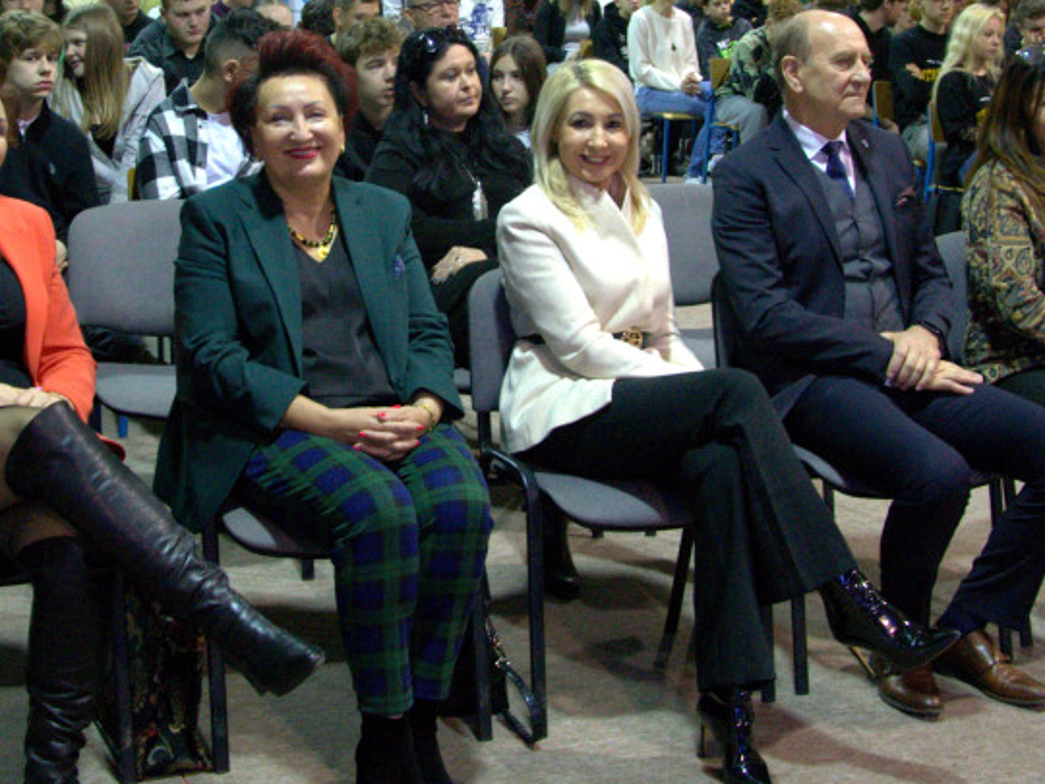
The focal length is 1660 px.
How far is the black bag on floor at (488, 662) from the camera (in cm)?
281.6
